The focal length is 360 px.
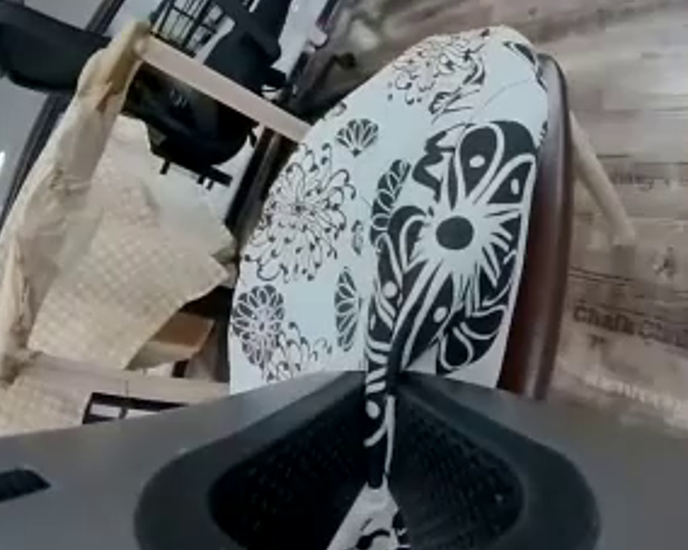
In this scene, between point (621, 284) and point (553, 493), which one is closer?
point (553, 493)

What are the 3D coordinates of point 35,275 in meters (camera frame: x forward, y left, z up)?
(0.324, 0.315, -0.013)

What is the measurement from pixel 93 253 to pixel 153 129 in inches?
17.44

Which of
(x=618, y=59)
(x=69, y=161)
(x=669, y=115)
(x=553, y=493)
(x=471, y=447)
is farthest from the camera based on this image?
(x=618, y=59)

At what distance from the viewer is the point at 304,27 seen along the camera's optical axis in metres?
1.54

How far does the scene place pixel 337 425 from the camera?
0.10 meters

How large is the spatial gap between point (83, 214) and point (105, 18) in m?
1.55

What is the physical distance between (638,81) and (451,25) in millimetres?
669

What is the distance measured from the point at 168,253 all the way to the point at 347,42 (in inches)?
51.03

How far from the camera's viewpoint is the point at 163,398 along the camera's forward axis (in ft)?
1.30

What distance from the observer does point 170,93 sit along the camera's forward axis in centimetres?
82.0

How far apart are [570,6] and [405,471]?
3.100 ft

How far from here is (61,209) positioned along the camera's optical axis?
341 millimetres

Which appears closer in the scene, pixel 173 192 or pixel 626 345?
pixel 626 345

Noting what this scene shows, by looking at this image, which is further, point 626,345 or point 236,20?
point 236,20

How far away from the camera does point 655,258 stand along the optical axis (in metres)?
0.42

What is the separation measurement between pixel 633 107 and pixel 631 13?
0.755ft

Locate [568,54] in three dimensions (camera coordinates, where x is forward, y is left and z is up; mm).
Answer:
(588, -467, 442)

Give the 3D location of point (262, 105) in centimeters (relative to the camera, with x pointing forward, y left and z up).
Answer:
(41.3, 10.3, 20.4)

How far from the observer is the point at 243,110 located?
16.11 inches

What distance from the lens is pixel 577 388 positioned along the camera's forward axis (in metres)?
0.48

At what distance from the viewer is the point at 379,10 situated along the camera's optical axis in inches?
50.84

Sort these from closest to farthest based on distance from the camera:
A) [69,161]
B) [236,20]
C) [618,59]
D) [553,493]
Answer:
[553,493] → [69,161] → [618,59] → [236,20]
